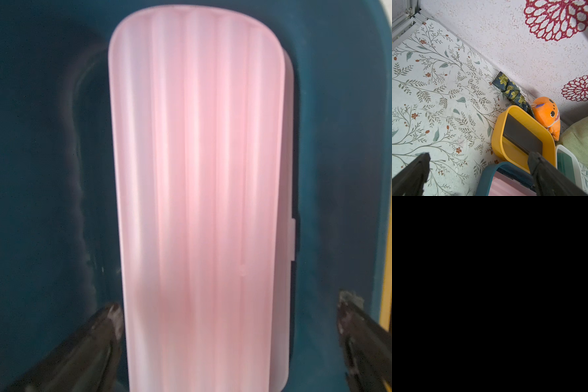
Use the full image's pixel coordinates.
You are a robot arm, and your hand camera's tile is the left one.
Along the gripper's pointing direction, would the ribbed pink case near column 200, row 187 lie beyond a 40mm advance? Return a boolean.
false
Is the ribbed pink case near column 200, row 187 positioned to the left or right of the gripper in this frame?
left
Teleop question: on the wrist feed, do I drive up or down to aim at the ribbed pink case near column 200, row 187?
up
